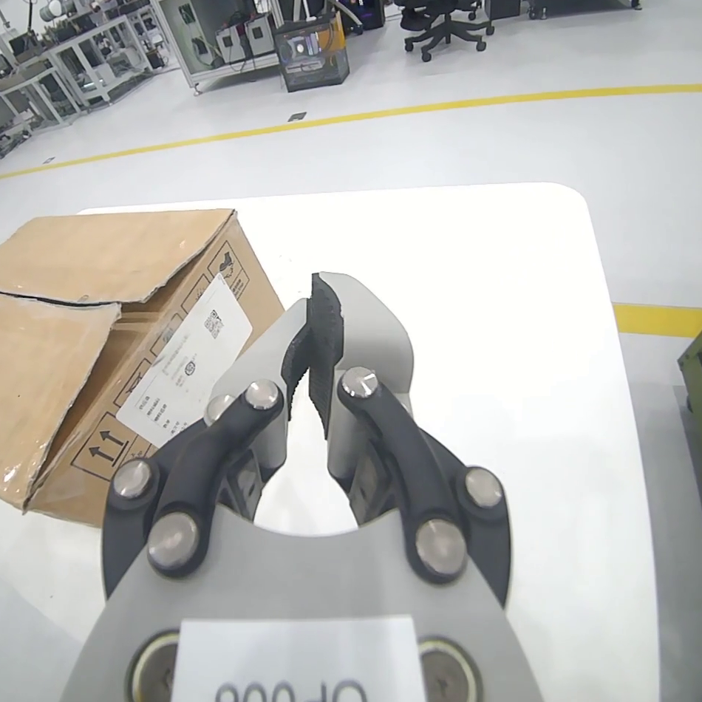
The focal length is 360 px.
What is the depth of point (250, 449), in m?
0.079
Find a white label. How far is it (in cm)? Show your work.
Pixel: (172, 394)
Edges: (142, 436), (239, 303)
Apparent size = √((239 − 142)² + (436 − 303)²) = 165 px
True size ≈ 12.3 cm
Distance from the camera = focal length × true size / apparent size = 360 × 12.3 / 165 = 26.8 cm
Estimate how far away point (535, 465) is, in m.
0.258
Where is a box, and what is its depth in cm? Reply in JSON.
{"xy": [15, 367], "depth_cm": 23.1}
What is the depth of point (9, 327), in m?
0.259
